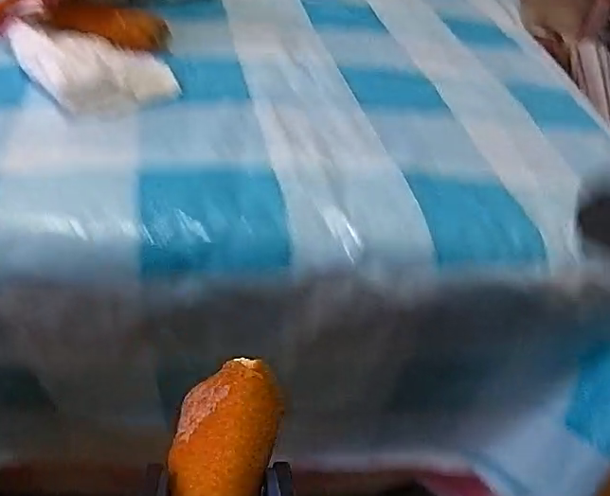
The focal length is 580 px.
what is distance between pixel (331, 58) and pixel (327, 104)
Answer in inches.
2.4 inches
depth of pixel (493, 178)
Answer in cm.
27.0 centimetres
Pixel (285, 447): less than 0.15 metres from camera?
no
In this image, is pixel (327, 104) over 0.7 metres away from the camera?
no
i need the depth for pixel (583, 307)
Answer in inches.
9.9 inches
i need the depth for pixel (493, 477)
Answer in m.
0.324 metres
